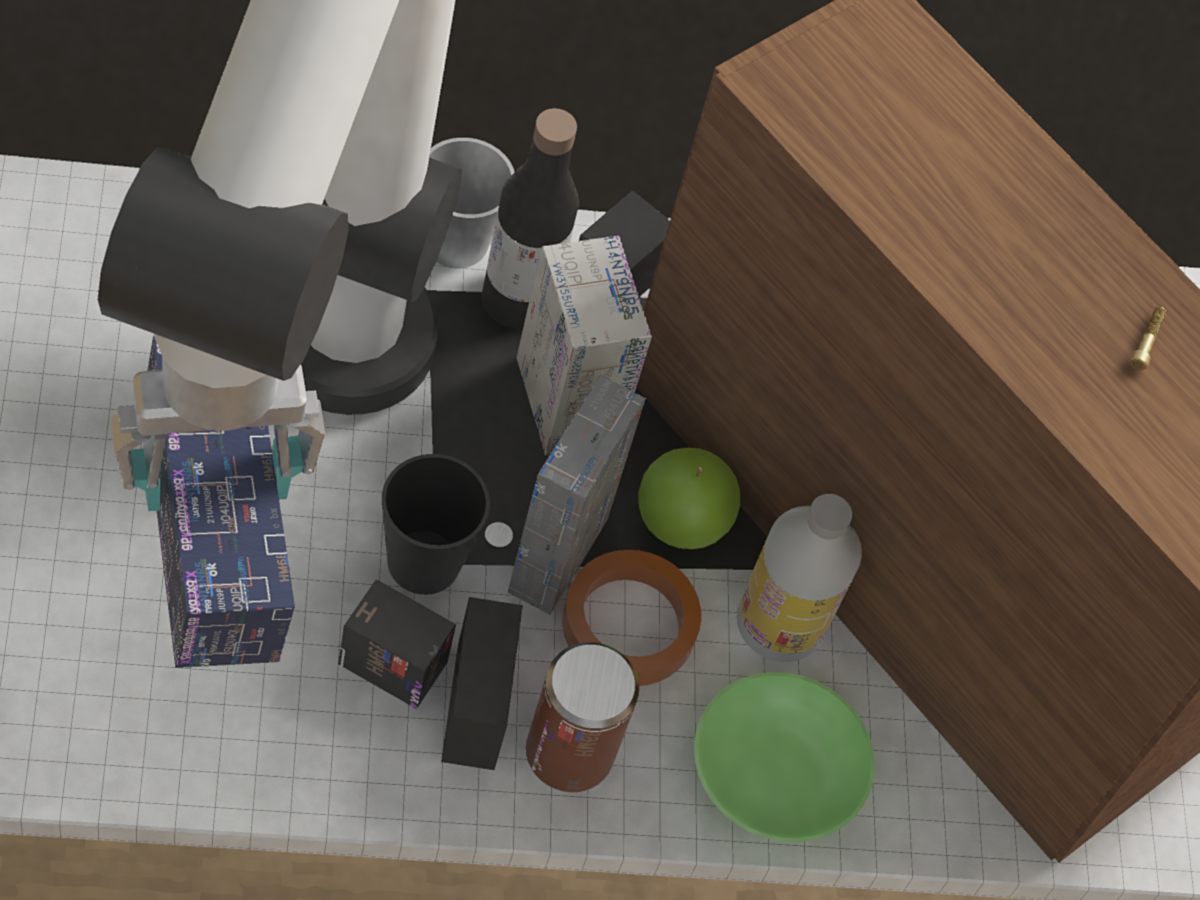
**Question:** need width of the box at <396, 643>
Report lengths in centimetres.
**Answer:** Approximately 8 cm

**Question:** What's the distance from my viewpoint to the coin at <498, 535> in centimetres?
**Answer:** Approximately 201 cm

